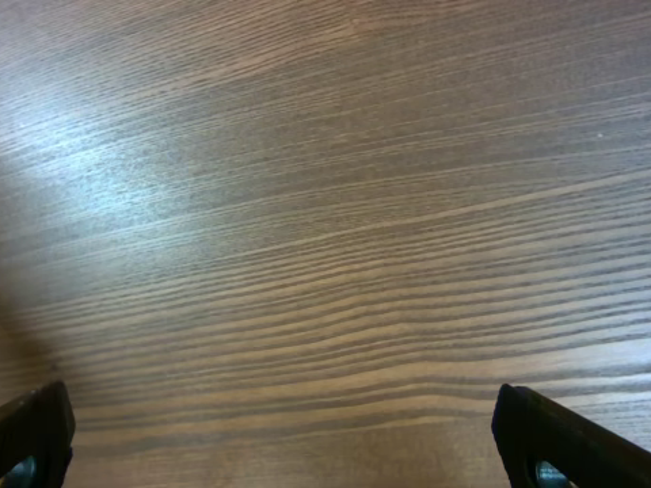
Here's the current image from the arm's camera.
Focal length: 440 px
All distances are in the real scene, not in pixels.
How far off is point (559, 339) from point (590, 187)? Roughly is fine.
approx 10 cm
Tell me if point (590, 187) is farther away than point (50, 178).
no
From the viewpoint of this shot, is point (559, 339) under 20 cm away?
no
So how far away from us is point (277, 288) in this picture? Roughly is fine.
Approximately 32 cm.
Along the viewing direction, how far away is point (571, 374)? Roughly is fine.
30 cm or so.
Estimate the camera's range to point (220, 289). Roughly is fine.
That's 33 cm.
